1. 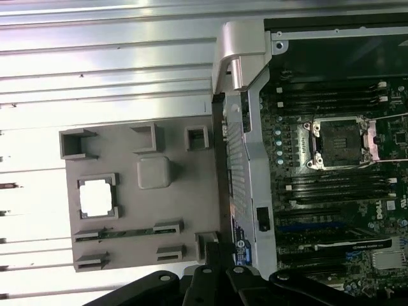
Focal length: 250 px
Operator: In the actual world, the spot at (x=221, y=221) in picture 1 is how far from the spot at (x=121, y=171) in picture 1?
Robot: 16.1cm
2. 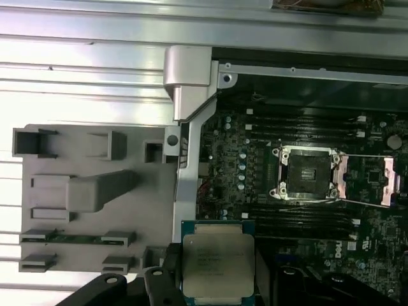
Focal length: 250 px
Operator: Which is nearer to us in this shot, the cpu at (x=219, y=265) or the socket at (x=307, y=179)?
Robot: The cpu
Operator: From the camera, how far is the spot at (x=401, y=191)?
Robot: 34.5cm
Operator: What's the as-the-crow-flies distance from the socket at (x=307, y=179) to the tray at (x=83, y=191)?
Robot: 27.5cm
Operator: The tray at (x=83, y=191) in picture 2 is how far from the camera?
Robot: 21.6cm
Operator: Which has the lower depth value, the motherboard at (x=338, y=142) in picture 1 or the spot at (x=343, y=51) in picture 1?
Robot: The spot at (x=343, y=51) in picture 1
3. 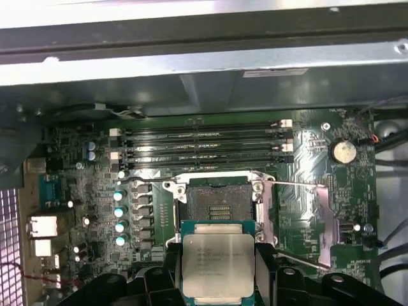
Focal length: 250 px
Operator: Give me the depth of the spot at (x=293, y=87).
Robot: 15.4cm
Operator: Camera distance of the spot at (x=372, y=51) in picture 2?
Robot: 36.0cm
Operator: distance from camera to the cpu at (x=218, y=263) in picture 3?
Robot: 15.0cm
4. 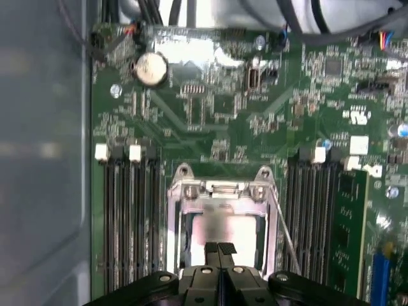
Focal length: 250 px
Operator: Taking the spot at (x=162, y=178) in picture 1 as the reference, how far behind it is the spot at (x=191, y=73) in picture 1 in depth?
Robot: 15.2cm
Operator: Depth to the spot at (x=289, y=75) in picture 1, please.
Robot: 33.4cm
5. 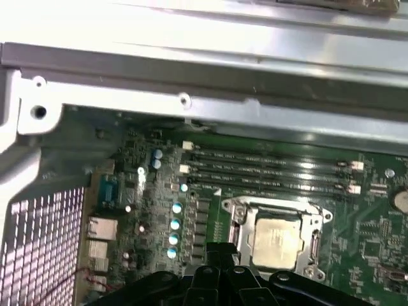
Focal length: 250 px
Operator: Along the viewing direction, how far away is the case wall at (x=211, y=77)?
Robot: 8.4cm
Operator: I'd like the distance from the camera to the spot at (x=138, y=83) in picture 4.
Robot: 16.9cm
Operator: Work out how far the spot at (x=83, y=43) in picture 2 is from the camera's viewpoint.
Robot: 36.0cm
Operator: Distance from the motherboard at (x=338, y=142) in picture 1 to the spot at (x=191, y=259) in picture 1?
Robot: 27.1cm
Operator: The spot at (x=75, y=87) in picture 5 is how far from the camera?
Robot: 8.6cm
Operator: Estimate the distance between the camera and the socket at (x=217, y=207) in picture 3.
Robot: 23.1cm
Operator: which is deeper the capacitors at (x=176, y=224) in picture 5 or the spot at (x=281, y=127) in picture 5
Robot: The capacitors at (x=176, y=224) in picture 5
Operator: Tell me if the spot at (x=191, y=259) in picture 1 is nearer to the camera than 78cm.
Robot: Yes
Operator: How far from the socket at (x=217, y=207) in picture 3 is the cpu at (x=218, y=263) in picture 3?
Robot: 8.3cm
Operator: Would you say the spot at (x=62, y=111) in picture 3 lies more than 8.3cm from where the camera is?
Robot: Yes
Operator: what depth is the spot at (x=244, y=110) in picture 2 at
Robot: 34.2cm
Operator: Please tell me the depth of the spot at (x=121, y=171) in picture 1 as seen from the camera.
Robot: 36.6cm
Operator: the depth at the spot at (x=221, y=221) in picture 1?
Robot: 36.4cm
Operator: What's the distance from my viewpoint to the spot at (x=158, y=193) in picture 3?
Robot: 23.5cm
